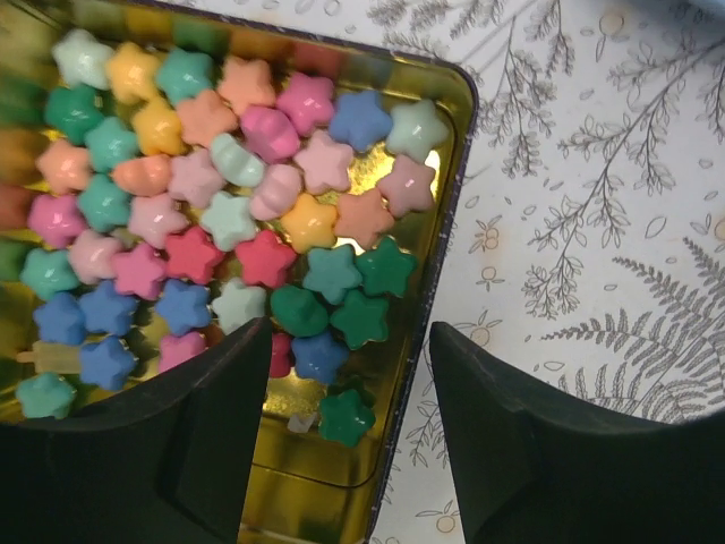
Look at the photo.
Need depth of the point at (x=585, y=170) from the camera. (Unit: centimetres)
Answer:
17.8cm.
Please tell me the depth of the point at (x=694, y=213) as seen from the camera. (Unit: centimetres)
Answer:
17.6cm.
Could you tell me how far apart the point at (x=721, y=346) and the point at (x=585, y=170) really are? (Unit: centimetres)
Answer:
9.2cm.
Where along the depth axis is the point at (x=692, y=103), counting from the camera? (Unit: centimetres)
Answer:
17.1cm.
For this image, determine the depth of the point at (x=304, y=82). (Unit: centimetres)
Answer:
16.8cm.
Give the depth of the point at (x=721, y=346) relative to the camera. (Unit: centimetres)
Answer:
18.0cm.
Tell me if the point at (x=517, y=44) is nearer to the camera than 40cm.
Answer:
Yes.
